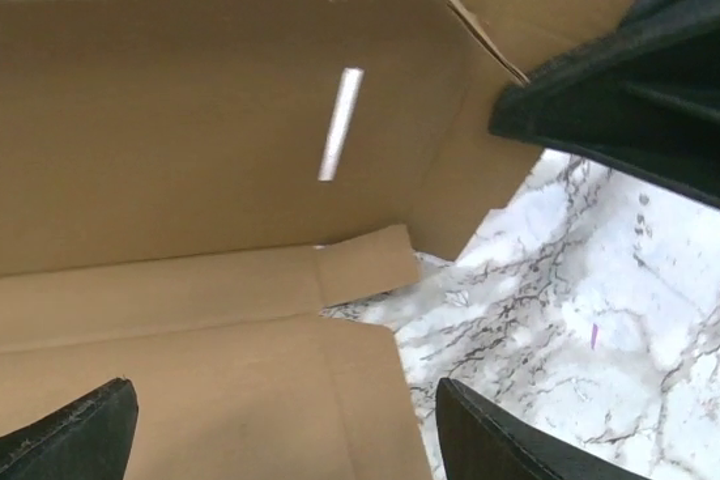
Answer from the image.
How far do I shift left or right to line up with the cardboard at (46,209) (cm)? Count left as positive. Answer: 7.8
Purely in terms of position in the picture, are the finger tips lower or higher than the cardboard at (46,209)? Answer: lower
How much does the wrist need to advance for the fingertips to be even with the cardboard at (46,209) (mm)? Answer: 64
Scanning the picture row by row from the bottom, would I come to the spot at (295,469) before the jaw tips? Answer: yes
